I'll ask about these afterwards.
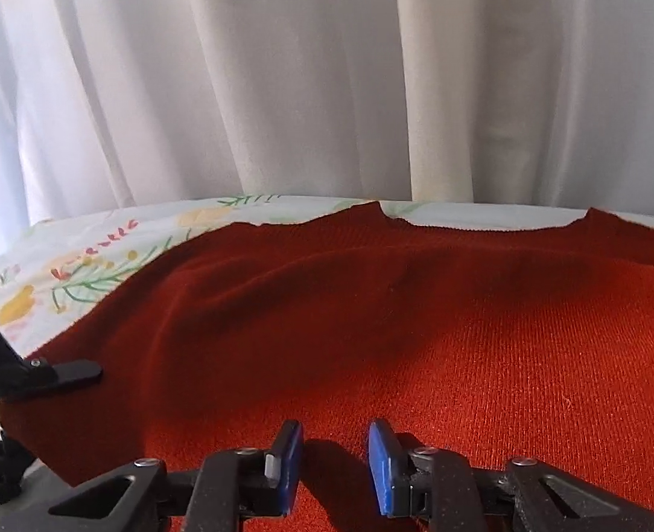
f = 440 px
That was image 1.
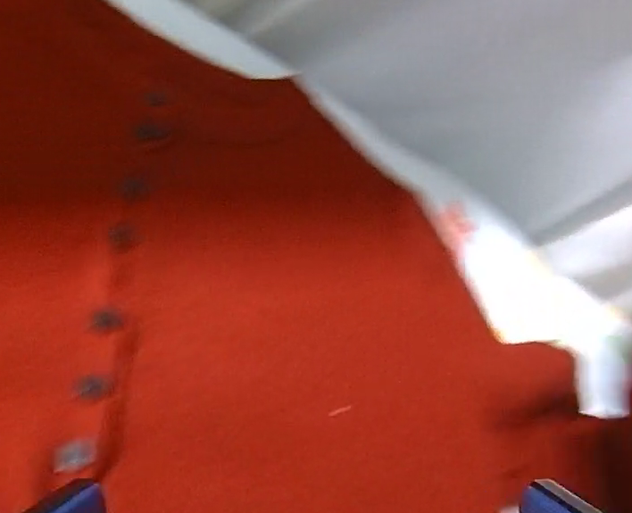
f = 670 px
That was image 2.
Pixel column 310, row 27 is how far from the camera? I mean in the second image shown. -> It's roughly 18.8 in from the lens.
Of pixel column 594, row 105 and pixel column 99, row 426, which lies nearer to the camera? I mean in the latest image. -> I'd say pixel column 99, row 426.
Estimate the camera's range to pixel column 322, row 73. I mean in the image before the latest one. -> Maybe 15.6 in.
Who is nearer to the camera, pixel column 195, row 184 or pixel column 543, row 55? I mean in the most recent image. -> The nearer one is pixel column 195, row 184.
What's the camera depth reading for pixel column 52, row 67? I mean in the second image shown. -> Pixel column 52, row 67 sits about 11.1 in away.
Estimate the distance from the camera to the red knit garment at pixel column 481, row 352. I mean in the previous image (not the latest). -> I'd estimate 7.1 in.
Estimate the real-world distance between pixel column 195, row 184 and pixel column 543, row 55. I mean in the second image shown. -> Roughly 12.2 in in a straight line.
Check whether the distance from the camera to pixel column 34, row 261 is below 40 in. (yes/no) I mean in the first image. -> Yes
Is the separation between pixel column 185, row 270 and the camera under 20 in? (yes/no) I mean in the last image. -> Yes
